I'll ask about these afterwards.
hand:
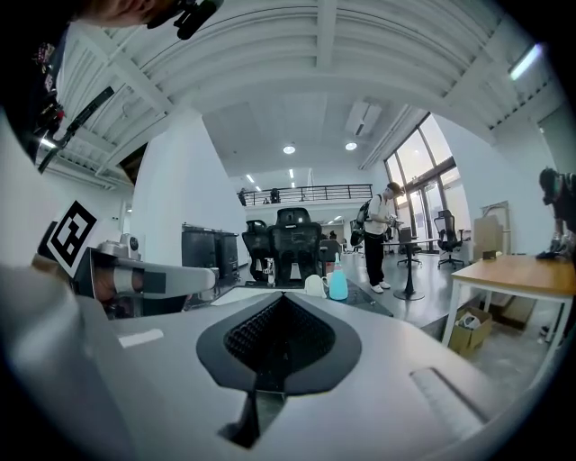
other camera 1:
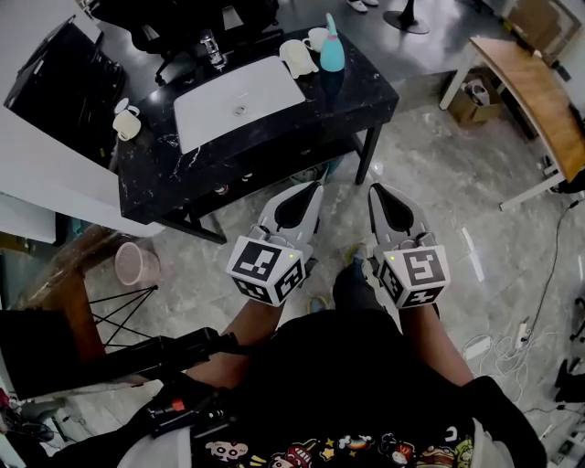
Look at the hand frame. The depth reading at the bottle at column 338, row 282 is 0.6 m.
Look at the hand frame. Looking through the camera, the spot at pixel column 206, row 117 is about 3.8 m away.
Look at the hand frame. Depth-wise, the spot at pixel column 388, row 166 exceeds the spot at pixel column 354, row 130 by 0.8 m.
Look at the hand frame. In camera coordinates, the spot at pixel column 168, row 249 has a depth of 0.9 m.
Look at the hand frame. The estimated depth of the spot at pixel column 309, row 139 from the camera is 5.2 m.
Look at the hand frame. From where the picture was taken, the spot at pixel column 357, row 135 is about 4.2 m away.
